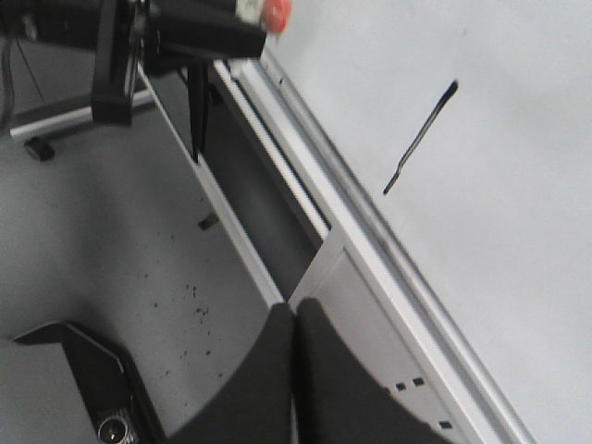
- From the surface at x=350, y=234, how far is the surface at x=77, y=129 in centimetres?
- 114.5 cm
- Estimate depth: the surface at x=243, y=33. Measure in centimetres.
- 27.5 cm
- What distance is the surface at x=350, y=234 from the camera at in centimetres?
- 38.1 cm
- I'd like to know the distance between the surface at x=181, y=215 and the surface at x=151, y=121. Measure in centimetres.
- 32.2 cm
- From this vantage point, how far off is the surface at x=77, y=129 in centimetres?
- 127.8 cm
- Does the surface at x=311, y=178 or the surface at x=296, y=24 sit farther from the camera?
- the surface at x=311, y=178
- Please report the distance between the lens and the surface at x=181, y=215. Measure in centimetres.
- 122.8 cm
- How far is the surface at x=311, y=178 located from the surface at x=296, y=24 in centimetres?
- 12.8 cm
